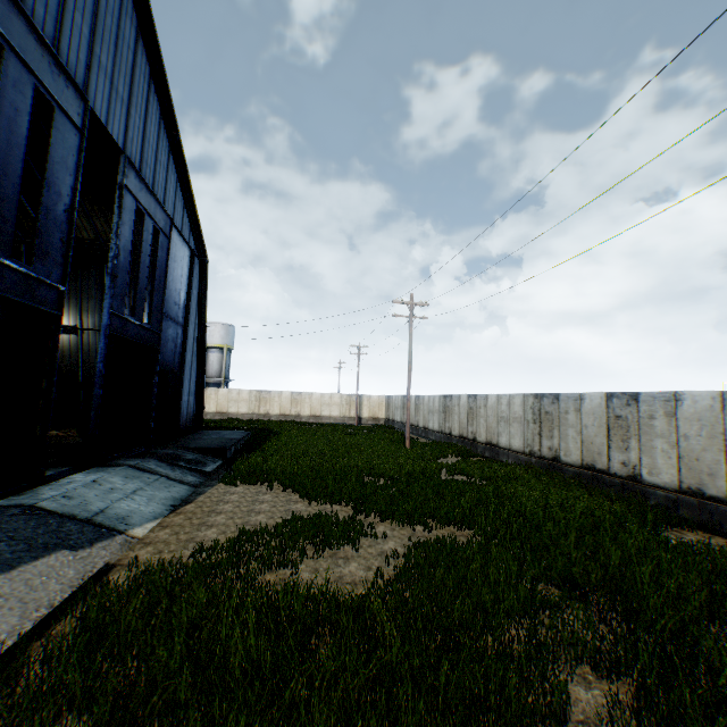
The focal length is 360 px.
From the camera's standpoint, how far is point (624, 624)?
4.98m

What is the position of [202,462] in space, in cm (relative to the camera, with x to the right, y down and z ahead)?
(-656, 406, 1484)

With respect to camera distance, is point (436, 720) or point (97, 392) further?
point (97, 392)

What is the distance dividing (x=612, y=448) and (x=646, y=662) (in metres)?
10.6

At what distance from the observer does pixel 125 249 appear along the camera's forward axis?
12891 millimetres

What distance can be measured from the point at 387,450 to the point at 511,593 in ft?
50.1

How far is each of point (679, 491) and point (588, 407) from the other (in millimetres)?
4021

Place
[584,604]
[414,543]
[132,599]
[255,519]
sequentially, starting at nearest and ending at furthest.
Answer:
[132,599], [584,604], [414,543], [255,519]

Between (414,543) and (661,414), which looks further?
(661,414)

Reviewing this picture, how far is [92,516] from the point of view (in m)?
7.97

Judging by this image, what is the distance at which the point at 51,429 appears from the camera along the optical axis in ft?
68.2

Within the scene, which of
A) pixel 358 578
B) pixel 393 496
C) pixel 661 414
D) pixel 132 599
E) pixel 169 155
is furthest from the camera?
pixel 169 155

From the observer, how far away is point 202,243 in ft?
72.1

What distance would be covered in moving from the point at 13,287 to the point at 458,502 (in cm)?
1236

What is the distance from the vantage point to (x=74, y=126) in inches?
385

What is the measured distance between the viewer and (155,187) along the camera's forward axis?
1541 cm

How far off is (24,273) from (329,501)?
9473mm

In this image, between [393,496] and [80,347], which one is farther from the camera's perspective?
[80,347]

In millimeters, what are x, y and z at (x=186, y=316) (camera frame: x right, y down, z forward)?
(-9779, -2610, 20125)

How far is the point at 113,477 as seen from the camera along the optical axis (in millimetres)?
10438

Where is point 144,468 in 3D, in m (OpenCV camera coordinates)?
(-7.30, 3.51, 12.13)

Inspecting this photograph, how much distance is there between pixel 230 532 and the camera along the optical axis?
8359mm

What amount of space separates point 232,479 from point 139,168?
12.3 metres
